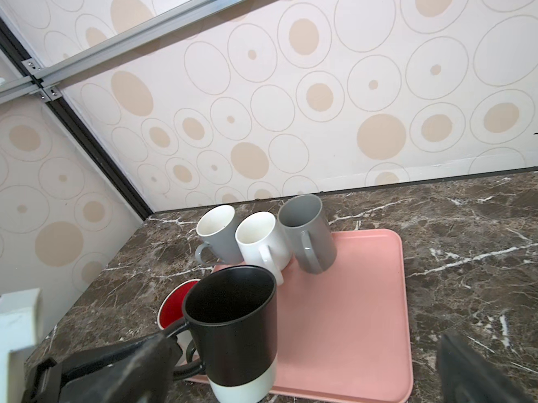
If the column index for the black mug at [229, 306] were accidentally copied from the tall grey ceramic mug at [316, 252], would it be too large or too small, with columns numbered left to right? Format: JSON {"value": "too large"}
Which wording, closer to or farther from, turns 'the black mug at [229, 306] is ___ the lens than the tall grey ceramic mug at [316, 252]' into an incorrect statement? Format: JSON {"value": "farther from"}
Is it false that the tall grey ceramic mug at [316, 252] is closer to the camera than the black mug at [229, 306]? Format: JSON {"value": "yes"}
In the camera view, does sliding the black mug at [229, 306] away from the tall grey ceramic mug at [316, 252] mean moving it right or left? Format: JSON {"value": "left"}
